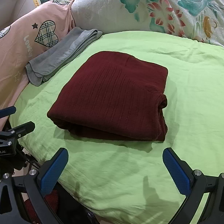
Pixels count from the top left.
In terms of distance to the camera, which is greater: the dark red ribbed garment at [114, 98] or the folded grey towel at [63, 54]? The folded grey towel
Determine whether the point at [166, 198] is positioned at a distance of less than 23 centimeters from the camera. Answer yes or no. Yes
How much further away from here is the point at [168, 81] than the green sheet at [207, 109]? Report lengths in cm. Approx. 9.7 centimeters
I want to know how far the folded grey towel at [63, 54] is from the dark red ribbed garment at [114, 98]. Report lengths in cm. Approx. 49.9 centimeters
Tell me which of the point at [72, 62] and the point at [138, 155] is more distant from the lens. The point at [72, 62]
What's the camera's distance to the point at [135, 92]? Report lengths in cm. Approx. 19.2 centimeters
